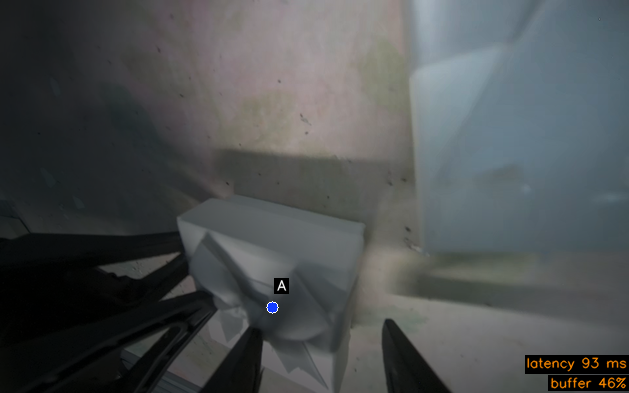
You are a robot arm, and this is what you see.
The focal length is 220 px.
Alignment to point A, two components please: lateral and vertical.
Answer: 17 mm left and 20 mm up
